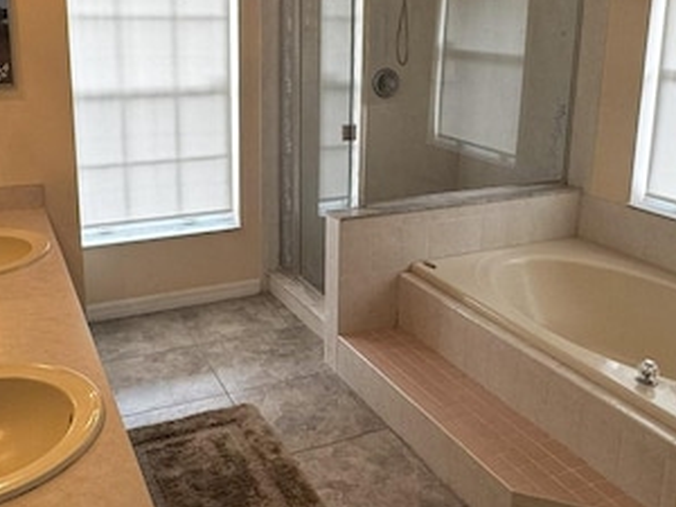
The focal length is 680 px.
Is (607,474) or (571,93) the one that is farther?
(571,93)

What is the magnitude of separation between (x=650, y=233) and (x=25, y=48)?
9.01 feet

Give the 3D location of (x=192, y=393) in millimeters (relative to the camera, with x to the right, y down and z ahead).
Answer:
(-625, 580, 2995)

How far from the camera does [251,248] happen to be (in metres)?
3.85

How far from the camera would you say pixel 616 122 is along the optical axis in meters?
3.18

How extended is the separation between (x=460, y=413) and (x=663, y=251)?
4.27 feet

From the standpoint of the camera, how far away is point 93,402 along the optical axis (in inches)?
52.4

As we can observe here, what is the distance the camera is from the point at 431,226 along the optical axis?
3096 mm

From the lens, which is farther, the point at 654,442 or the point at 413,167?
the point at 413,167

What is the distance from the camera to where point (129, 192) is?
138 inches

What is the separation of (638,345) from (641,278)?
29 centimetres

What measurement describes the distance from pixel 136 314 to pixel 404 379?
5.33 ft

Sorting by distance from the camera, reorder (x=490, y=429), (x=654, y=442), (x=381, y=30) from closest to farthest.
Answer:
(x=654, y=442), (x=490, y=429), (x=381, y=30)

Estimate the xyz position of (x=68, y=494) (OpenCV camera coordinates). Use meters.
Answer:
(-0.43, 0.37, 1.12)

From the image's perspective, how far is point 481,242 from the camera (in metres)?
3.25

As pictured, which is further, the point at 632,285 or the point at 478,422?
the point at 632,285

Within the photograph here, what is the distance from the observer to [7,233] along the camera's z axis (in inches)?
87.7

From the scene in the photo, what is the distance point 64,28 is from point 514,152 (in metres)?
2.27

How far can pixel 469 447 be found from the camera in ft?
7.73

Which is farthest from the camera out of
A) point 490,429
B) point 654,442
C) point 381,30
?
point 381,30

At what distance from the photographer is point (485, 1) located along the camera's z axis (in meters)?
3.34

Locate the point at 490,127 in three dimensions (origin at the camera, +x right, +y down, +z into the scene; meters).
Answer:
(0.81, -0.68, 3.60)

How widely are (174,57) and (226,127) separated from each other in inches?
18.0
